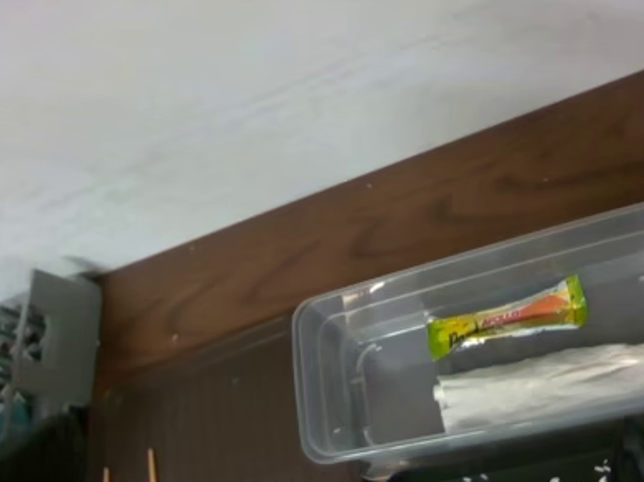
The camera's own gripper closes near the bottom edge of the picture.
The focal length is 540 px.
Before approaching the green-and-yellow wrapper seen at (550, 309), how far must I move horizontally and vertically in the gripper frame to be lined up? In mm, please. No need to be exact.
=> Move the gripper 171 mm right and 147 mm down.
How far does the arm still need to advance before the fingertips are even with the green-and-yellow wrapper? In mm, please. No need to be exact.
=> Estimated 319 mm.
